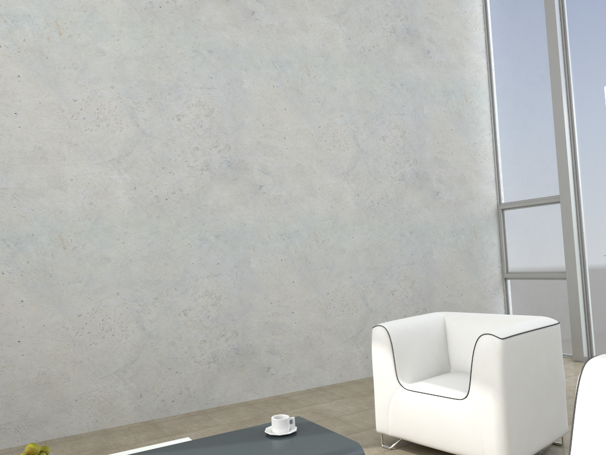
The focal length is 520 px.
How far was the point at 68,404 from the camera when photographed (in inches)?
138

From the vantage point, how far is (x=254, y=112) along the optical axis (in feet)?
14.5

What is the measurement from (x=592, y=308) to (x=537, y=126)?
193cm

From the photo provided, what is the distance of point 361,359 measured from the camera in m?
4.78

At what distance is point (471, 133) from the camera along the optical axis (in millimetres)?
5788

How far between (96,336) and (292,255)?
5.50 feet

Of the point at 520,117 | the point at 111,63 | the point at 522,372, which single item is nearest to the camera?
the point at 522,372

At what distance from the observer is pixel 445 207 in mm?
5486

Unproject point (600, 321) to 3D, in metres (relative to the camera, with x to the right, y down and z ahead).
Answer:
(2.82, 0.89, 4.97)

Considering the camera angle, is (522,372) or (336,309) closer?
(522,372)

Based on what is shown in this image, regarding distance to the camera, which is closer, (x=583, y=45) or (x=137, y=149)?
(x=137, y=149)

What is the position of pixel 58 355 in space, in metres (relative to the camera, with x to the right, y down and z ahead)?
(-1.63, 0.85, 3.51)

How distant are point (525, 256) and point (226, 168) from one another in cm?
342

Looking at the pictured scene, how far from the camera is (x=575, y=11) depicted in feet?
16.9

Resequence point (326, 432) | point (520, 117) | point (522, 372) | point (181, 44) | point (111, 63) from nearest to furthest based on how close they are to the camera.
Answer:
point (326, 432)
point (522, 372)
point (111, 63)
point (181, 44)
point (520, 117)

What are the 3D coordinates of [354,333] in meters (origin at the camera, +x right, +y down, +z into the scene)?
(0.46, 0.96, 4.76)

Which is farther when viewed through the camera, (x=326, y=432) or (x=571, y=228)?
(x=571, y=228)

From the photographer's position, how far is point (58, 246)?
3.56 m

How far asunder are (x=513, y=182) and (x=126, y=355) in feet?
14.3

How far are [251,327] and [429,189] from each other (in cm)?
238

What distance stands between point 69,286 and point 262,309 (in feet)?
4.85

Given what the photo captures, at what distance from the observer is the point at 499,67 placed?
592cm

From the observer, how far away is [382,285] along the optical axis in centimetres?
497
